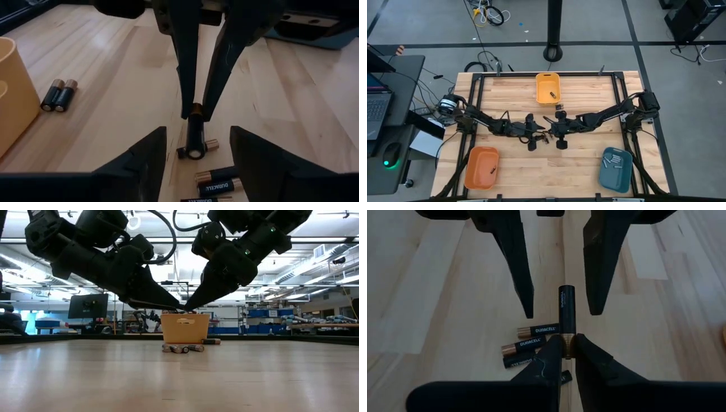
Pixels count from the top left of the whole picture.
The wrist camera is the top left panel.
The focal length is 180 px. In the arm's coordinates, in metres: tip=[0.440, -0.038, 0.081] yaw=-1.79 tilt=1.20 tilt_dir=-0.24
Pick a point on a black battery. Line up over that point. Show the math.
Black battery: pixel (194, 132)
Spot straight below the gripper: (197, 134)
Gap right in the image ≈ -0.003 m
Gap up in the image ≈ -0.002 m
Image right, in the arm's axes = (cos(yaw), sin(yaw)) = (cos(-1.79), sin(-1.79)) = (-0.217, -0.976)
Image up, in the arm's axes = (-sin(yaw), cos(yaw)) = (0.976, -0.217)
Move = gap right · image right + gap up · image up = -0.003 · (-0.217, -0.976) + (-0.002) · (0.976, -0.217) = (-0.001, 0.003) m
New position = tip + move = (0.440, -0.038) + (-0.001, 0.003) = (0.439, -0.035) m
Length of the move = √((-0.001)² + 0.003²) = 0.003 m
Already lined up (within 0.02 m)? 0.003 < 0.02, so yes
